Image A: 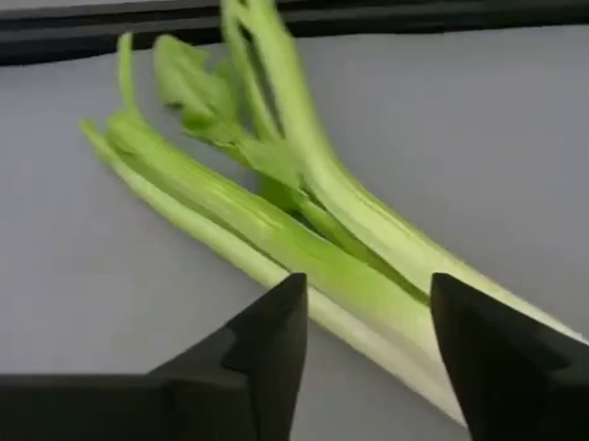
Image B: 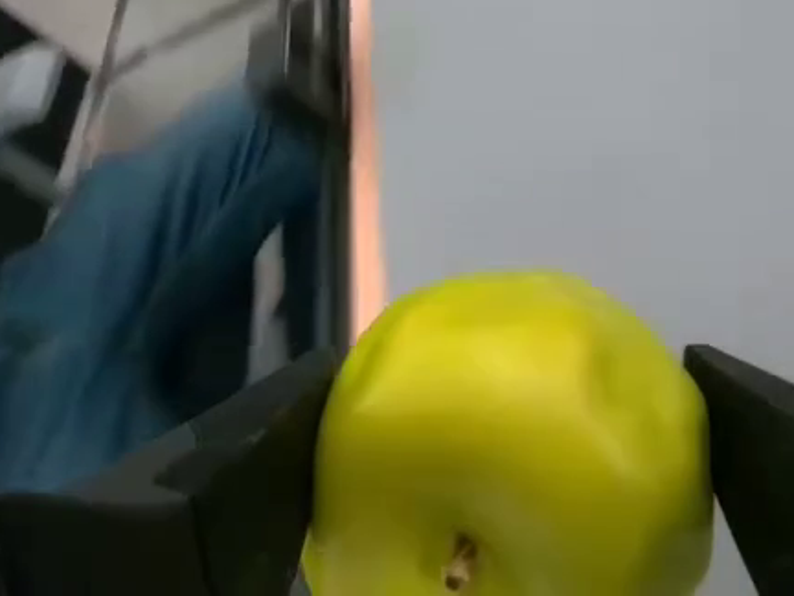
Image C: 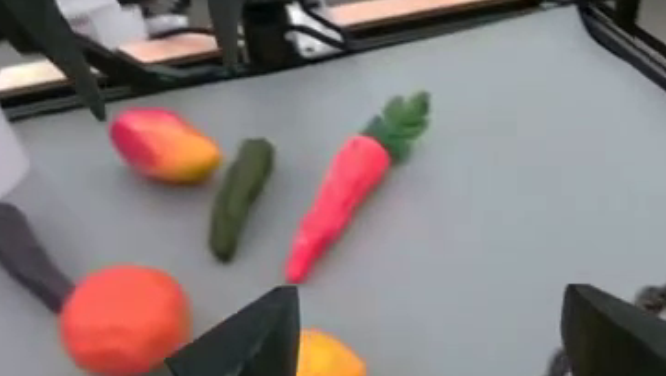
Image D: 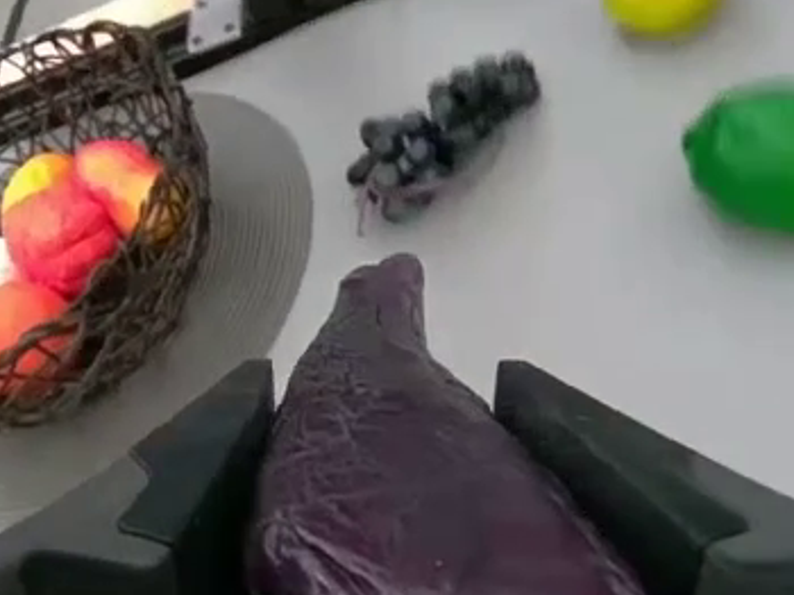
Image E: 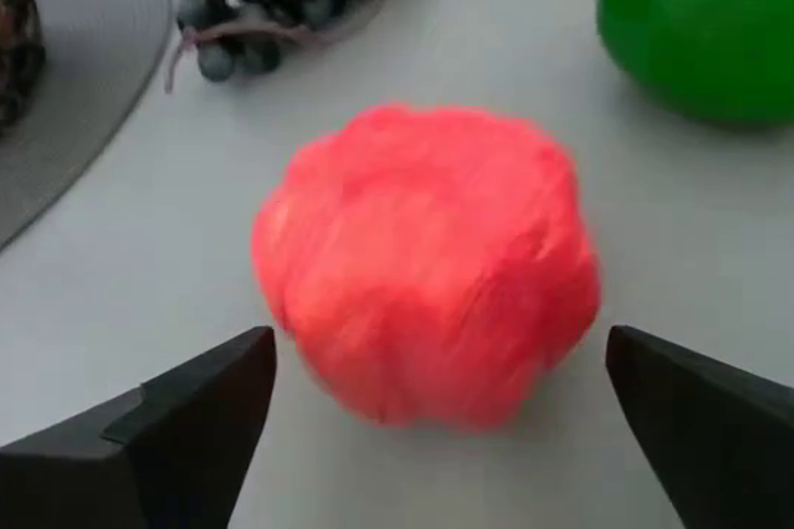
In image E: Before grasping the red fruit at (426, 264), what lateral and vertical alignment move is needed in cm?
Left: 0.4 cm and up: 2.9 cm
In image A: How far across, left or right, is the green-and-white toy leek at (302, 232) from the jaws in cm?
Left: 2.2 cm
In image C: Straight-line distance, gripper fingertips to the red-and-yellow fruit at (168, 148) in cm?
44.3 cm
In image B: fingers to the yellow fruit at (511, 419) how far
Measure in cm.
3.1 cm
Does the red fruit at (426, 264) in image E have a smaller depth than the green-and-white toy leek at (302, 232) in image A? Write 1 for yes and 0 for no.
1
